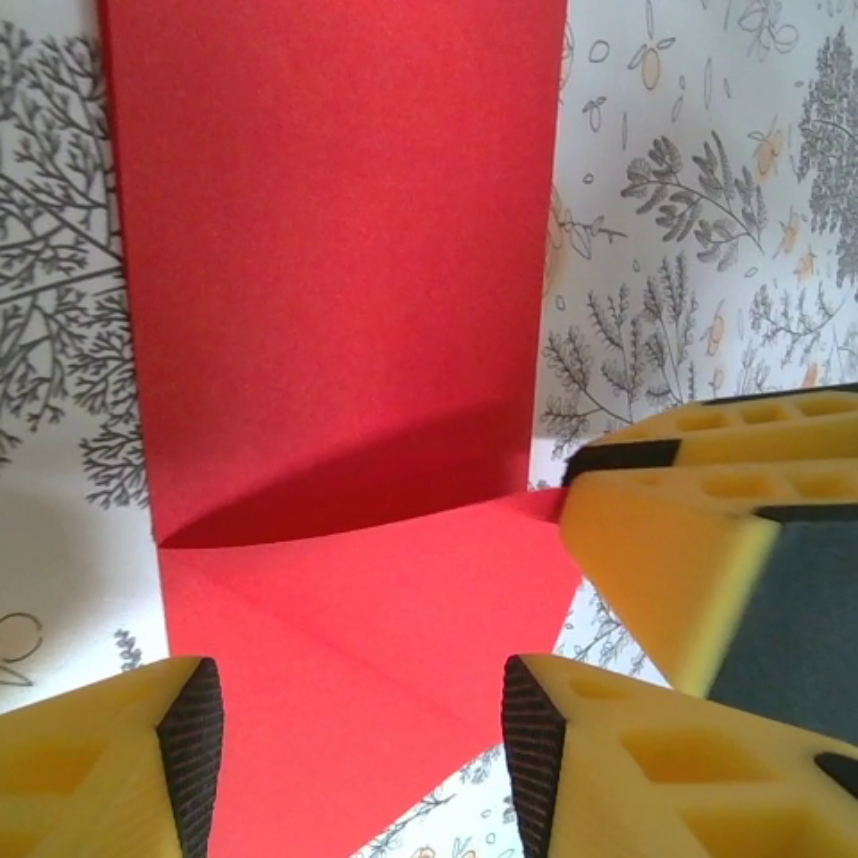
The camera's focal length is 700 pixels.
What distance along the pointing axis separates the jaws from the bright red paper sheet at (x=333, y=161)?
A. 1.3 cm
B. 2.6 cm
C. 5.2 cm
C. 5.2 cm
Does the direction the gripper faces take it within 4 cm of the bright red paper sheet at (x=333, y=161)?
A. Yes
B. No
B. No
